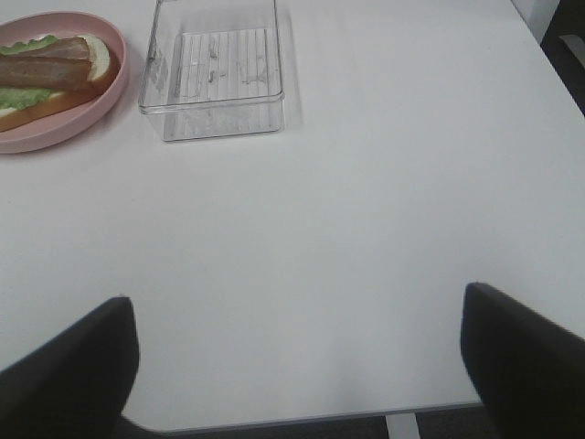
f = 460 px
how far away is pixel <427, 73> from the camera in this shot
About 47.9 cm.

how far away is the plate at <55, 137> from the camera in this shot
About 43.8 cm.

how far away is pixel <129, 246> from the camera in this shot
About 38.4 cm.

how far away is pixel <154, 50> from the camera in this shot
About 46.0 cm.

how far away is pixel <421, 139> from the camera in this shot
About 42.9 cm.

how far away is pixel <117, 261> from the camera in this shot
About 37.6 cm.

